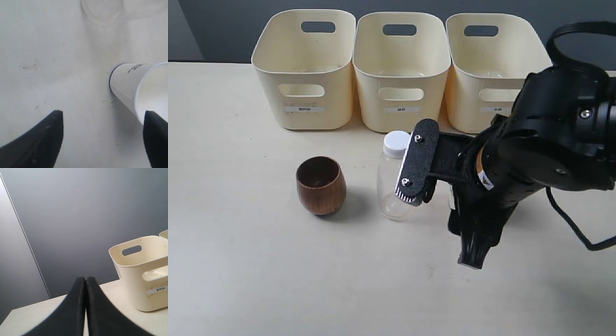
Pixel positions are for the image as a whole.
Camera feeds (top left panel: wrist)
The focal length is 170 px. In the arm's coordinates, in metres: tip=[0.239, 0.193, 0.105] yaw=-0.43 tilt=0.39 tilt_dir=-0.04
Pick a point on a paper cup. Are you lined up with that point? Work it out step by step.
Paper cup: pixel (148, 92)
Spot straight below the gripper: (72, 82)
Error right in the picture ≈ 0.109 m
Error up in the picture ≈ -0.018 m
Picture right, in the arm's axes = (cos(yaw), sin(yaw)) = (cos(-0.43), sin(-0.43)) = (0.909, -0.417)
Picture up, in the arm's axes = (-sin(yaw), cos(yaw)) = (0.417, 0.909)
Move = error right * picture right + error up * picture up = 0.109 * (0.909, -0.417) + (-0.018) * (0.417, 0.909) = (0.092, -0.062) m
Goal = tip + move = (0.239, 0.193) + (0.092, -0.062) = (0.331, 0.131) m
Distance to move = sqrt(0.092^2 + (-0.062)^2) = 0.111 m
Lined up (within 0.02 m)? 0.111 >= 0.02, so no
